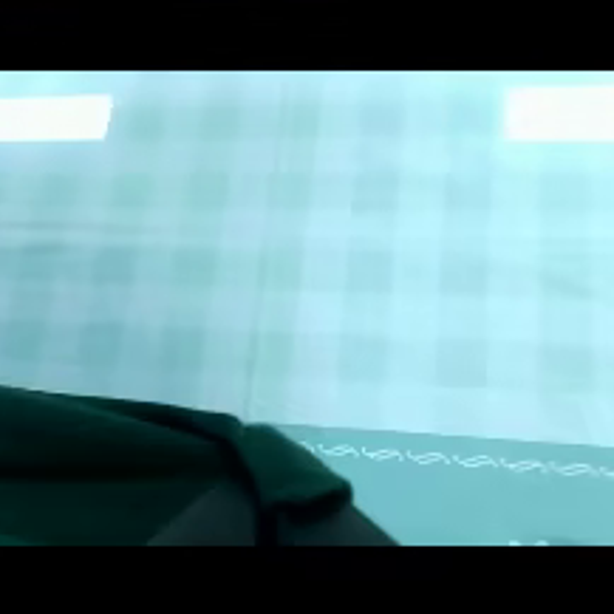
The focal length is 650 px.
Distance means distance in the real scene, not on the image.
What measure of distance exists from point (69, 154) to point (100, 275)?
138 millimetres

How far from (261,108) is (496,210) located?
0.24 metres

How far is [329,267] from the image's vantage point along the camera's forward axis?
582mm

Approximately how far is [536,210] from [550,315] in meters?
0.09

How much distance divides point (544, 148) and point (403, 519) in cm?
34.2

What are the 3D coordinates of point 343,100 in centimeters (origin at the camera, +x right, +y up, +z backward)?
(3.4, 19.5, -63.1)

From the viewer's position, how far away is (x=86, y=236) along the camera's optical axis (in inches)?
24.33

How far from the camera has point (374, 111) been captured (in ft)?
2.04

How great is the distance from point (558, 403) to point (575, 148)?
226mm

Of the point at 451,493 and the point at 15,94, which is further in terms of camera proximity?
the point at 15,94

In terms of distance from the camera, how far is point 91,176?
0.64 meters

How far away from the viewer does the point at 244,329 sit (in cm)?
57.2

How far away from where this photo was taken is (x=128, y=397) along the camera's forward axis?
0.56 m

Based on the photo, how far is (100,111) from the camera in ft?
2.16

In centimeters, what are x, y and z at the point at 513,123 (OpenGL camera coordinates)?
(18.3, 16.3, -60.3)

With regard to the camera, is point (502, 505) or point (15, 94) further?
point (15, 94)

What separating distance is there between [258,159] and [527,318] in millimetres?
282

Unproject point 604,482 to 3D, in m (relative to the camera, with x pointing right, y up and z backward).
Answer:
(0.222, -0.132, -0.497)

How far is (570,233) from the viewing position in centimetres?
56.5

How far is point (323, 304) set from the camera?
0.57 m
